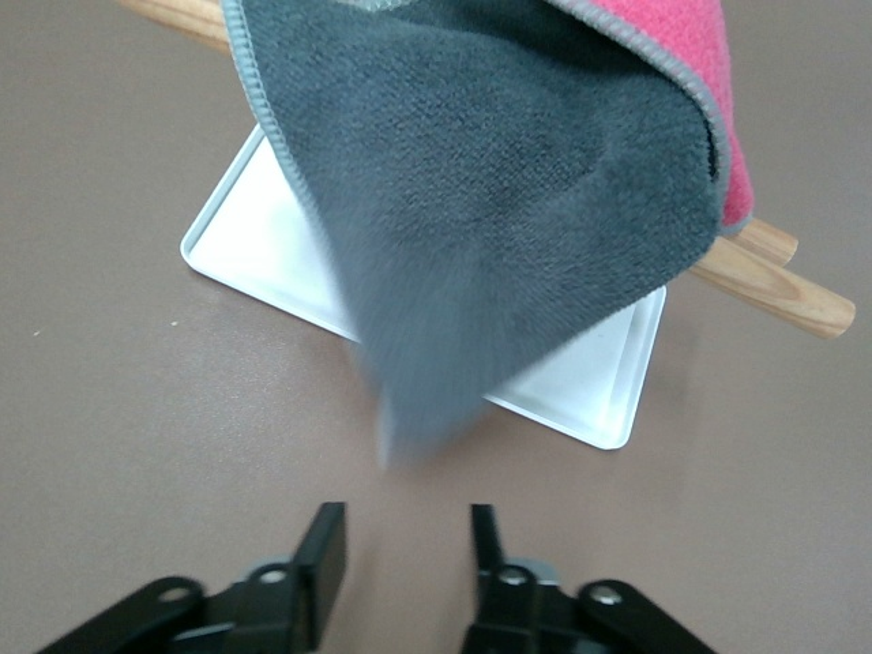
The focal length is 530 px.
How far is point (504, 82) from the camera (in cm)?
14.8
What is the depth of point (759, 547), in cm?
26.4
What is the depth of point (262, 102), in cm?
14.2
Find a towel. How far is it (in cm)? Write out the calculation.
Pixel: (507, 166)
Edges: (316, 231), (726, 78)
Apparent span = √((726 - 316)² + (231 - 78)²) = 438 px
Physical span ≈ 11.8 cm
Distance from the camera = focal length · physical span / apparent span = 530 · 11.8 / 438 = 14.3 cm
